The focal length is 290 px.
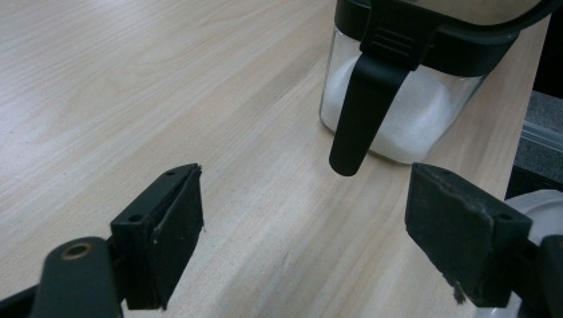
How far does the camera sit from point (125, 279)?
0.07 metres

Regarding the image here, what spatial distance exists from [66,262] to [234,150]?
0.12m

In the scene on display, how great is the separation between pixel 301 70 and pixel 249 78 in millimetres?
41

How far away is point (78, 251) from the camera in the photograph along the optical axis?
0.208 ft

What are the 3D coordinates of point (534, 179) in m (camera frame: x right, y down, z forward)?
(0.326, 0.027, 0.371)

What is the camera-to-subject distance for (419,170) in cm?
9.1

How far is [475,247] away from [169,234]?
74 mm

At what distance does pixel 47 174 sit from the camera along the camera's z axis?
162 mm

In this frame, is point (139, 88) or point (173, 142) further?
point (139, 88)

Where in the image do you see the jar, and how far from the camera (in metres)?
(407,119), 0.142 metres

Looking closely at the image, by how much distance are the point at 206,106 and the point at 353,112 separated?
0.11 meters

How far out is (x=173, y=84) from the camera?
0.21 metres

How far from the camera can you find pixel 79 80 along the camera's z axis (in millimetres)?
210

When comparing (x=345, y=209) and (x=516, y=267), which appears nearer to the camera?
(x=516, y=267)

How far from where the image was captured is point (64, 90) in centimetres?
20.3

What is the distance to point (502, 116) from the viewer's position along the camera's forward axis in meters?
0.20

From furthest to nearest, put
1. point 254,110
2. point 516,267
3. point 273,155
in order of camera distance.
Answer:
point 254,110 → point 273,155 → point 516,267

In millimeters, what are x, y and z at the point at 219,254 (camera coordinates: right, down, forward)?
(-29, 46, 139)
